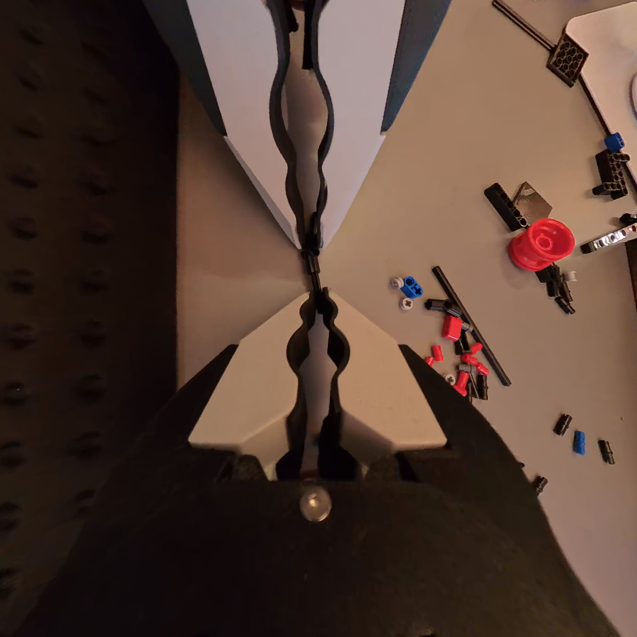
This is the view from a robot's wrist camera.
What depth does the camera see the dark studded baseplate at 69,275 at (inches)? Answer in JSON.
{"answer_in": 4.3}
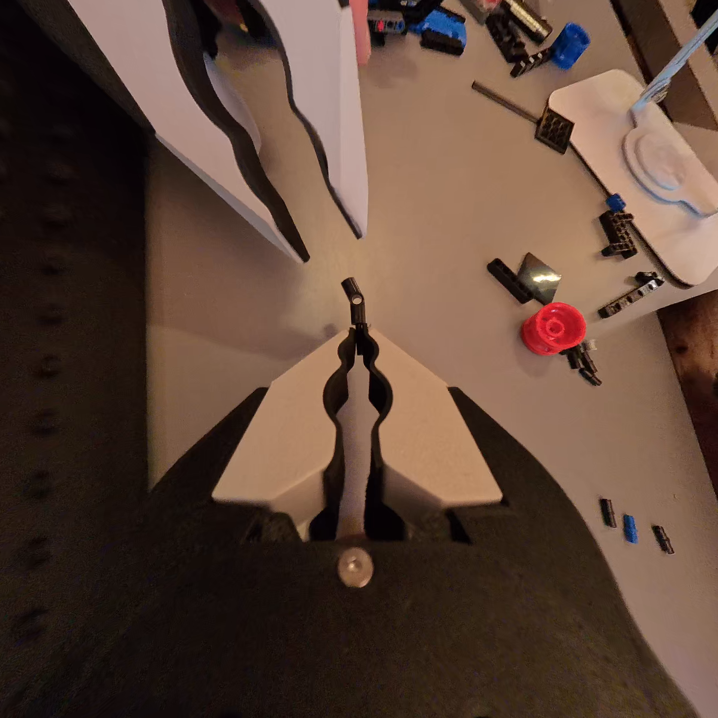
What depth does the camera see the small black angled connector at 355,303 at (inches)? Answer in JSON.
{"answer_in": 5.8}
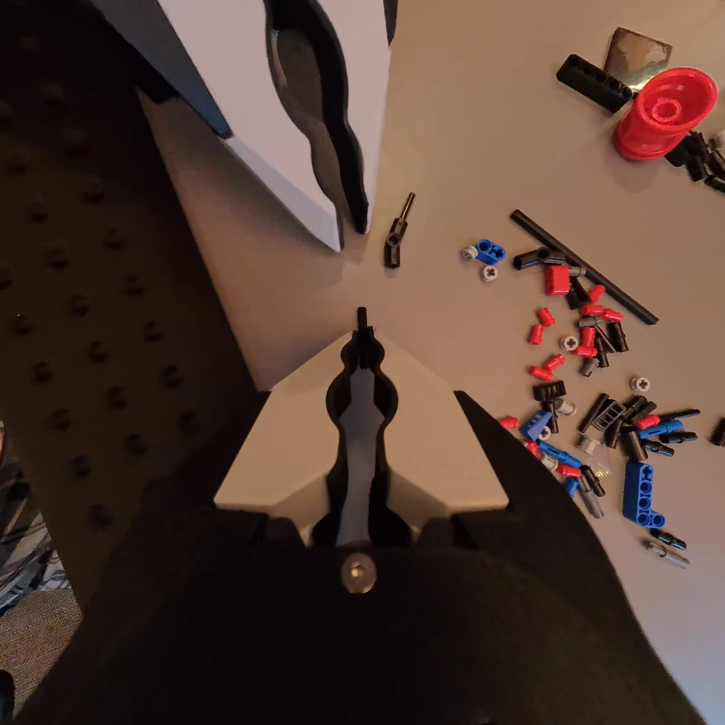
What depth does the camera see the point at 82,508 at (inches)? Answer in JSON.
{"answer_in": 5.0}
